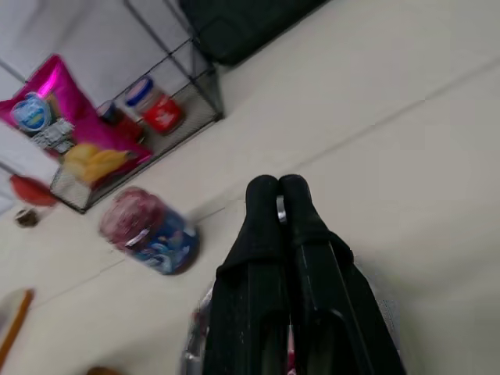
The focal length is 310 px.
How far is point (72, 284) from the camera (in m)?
0.417
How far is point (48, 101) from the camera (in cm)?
42.4
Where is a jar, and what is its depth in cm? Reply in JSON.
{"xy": [139, 224], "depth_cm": 26.6}
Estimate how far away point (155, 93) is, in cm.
48.2
